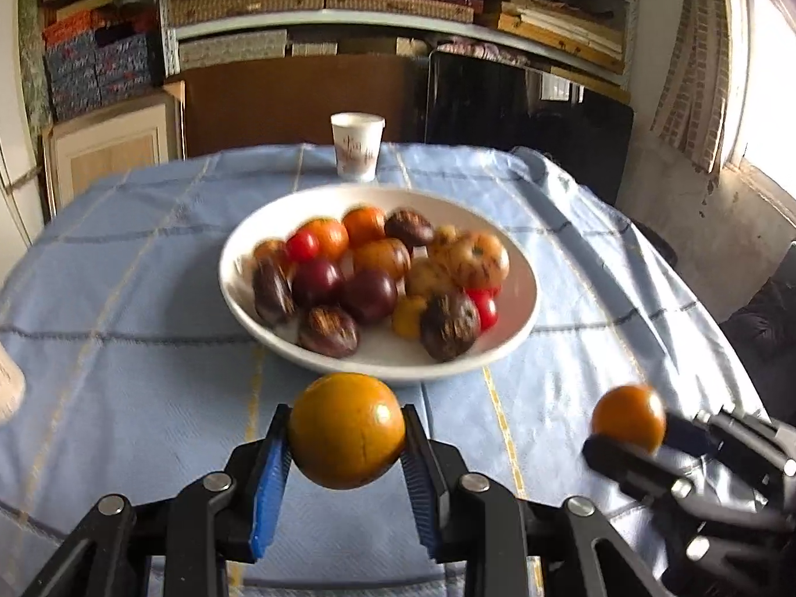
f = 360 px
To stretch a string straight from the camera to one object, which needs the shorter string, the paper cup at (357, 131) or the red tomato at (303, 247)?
The red tomato.
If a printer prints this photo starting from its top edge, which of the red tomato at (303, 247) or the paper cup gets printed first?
The paper cup.
